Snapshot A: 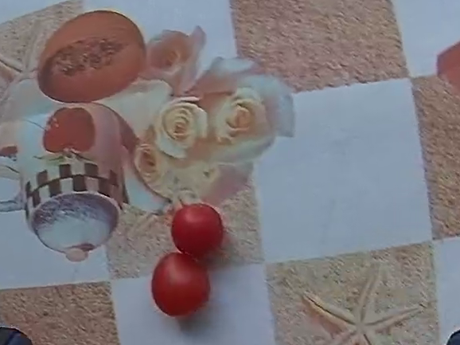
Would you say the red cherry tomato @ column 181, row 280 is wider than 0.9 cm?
yes
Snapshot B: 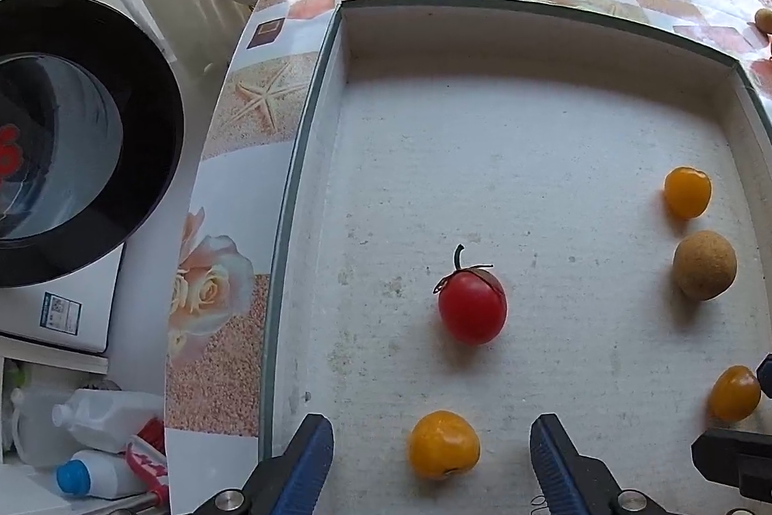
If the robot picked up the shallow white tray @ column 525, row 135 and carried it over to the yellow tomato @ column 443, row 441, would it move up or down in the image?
down
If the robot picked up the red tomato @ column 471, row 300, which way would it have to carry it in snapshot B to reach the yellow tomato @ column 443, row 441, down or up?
down
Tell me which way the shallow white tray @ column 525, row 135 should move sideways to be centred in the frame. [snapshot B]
left
